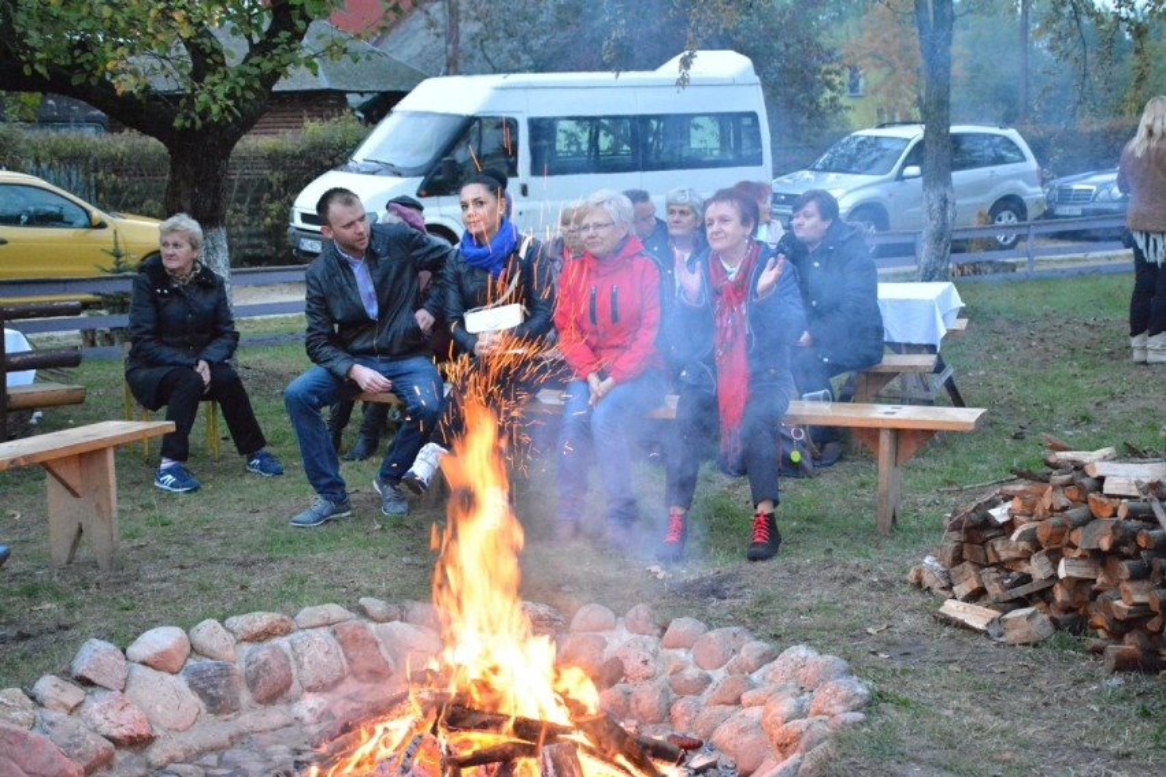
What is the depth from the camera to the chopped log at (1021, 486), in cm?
521.5
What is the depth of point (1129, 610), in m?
4.512
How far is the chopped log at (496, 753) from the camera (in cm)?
390.4
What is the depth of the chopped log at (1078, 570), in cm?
477.0
